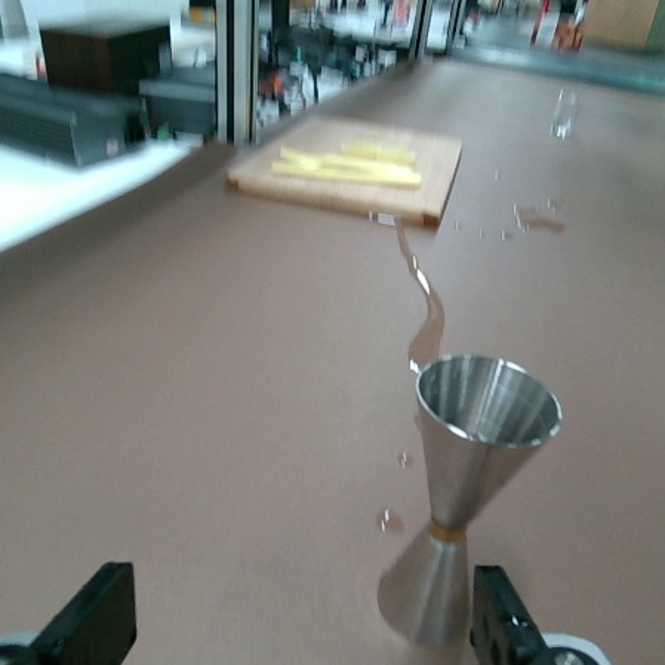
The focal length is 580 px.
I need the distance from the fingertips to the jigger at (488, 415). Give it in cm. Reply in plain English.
Something like 8.6 cm.
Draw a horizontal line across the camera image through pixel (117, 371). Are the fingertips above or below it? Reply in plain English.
In the camera image, the fingertips are below pixel (117, 371).
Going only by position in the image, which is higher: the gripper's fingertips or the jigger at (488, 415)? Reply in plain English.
In the image, the jigger at (488, 415) appears higher than the gripper's fingertips.
